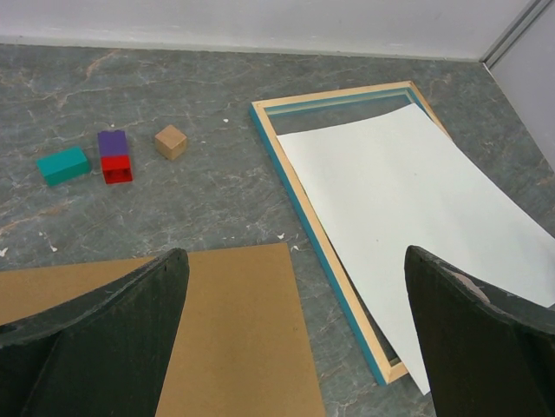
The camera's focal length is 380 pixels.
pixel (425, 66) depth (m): 0.77
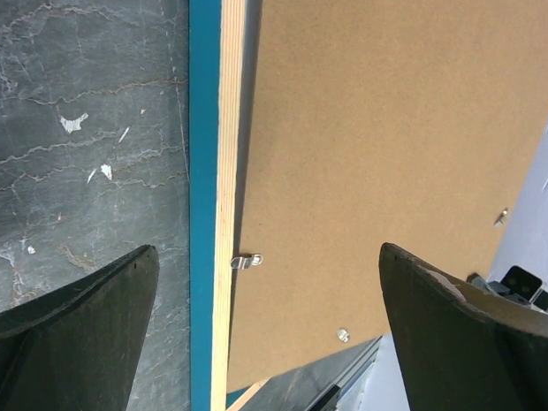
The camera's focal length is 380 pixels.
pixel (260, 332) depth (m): 0.25
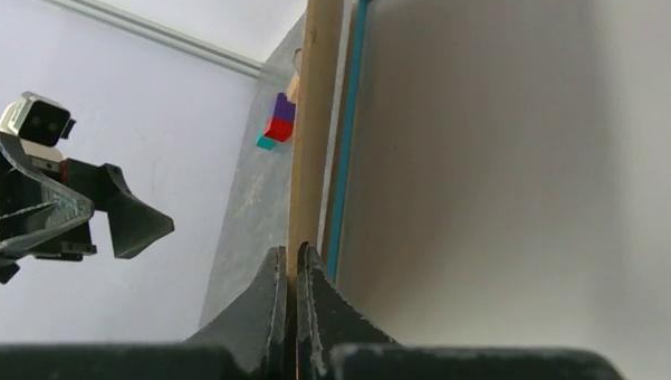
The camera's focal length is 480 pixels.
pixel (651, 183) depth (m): 0.20
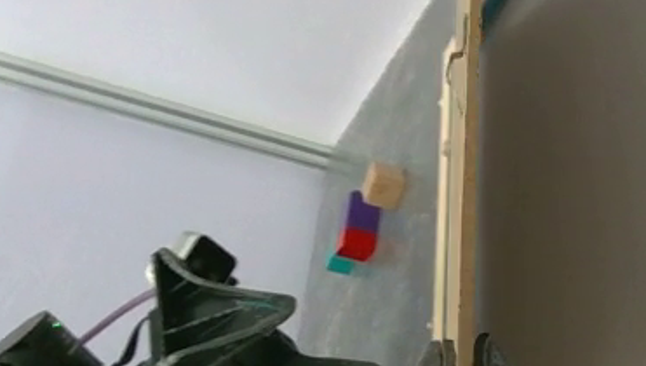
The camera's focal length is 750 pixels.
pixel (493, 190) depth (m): 0.48
